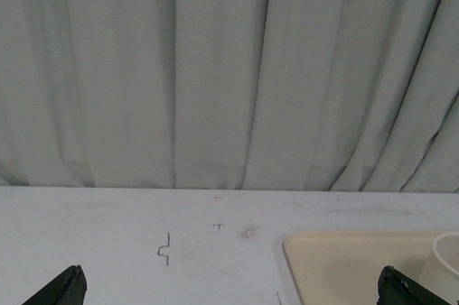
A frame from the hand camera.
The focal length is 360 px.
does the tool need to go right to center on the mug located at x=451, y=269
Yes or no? Yes
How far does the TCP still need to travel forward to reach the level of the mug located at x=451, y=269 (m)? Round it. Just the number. 0.19
